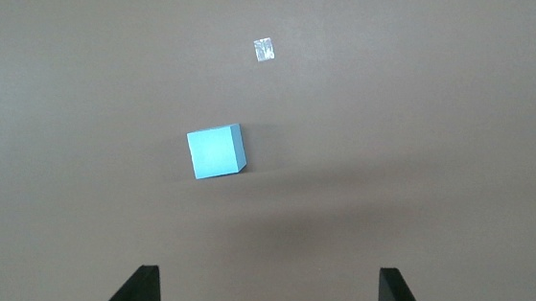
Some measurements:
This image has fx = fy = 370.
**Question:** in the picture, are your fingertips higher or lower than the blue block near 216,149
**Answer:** Lower.

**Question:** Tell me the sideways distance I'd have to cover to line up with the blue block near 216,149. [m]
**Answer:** 0.091 m left.

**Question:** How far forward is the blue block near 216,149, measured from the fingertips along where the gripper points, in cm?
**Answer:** 31.8 cm.

